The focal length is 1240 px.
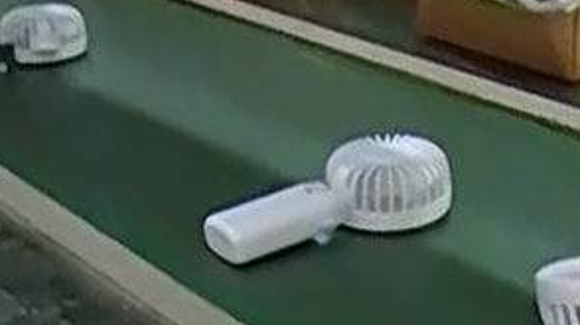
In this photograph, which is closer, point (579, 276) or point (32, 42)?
point (579, 276)

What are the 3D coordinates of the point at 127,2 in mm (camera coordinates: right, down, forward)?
(-190, -186, 1448)

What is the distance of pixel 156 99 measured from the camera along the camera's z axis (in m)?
1.223

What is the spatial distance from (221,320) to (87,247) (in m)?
0.145

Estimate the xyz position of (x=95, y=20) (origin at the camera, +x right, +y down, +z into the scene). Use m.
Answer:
(-0.213, -0.156, 1.359)

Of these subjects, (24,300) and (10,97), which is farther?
(10,97)

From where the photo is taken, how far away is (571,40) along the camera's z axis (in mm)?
1146

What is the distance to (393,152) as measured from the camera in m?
0.868

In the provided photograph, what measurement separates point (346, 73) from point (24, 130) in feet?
1.177

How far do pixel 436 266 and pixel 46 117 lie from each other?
0.445 meters

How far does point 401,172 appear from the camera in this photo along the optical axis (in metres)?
0.860

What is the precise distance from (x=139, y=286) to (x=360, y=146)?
0.201m

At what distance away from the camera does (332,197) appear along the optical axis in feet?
2.805

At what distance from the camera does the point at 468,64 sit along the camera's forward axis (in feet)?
3.997

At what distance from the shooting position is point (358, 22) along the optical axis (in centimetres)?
158.6

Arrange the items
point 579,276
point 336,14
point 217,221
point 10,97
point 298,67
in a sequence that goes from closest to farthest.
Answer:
point 579,276 < point 217,221 < point 10,97 < point 298,67 < point 336,14

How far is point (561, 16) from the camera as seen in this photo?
1.140m

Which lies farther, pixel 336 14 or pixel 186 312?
pixel 336 14

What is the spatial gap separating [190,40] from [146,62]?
6.8 cm

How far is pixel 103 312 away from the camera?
750 mm

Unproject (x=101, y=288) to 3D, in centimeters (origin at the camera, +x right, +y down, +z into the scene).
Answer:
(-11.9, 8.0, 77.6)

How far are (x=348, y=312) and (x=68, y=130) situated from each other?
1.271 ft

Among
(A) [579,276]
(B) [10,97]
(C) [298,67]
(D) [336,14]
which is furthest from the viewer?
(D) [336,14]
